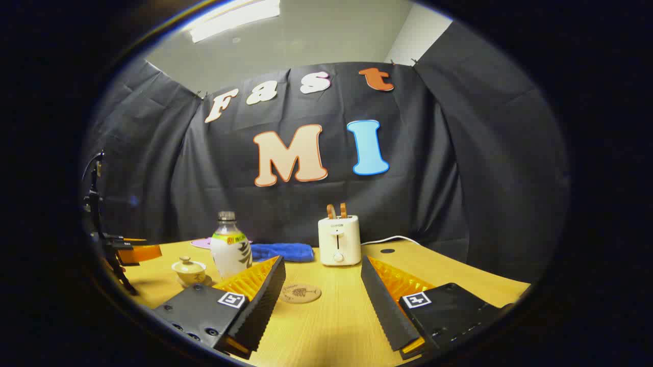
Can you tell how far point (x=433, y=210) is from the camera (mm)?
596 mm

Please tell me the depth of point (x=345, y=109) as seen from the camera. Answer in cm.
68.5 cm

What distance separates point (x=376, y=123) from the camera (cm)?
66.0 cm

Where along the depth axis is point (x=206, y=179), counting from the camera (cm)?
74.0 cm

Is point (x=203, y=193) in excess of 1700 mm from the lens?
no

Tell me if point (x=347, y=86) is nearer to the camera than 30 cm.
no

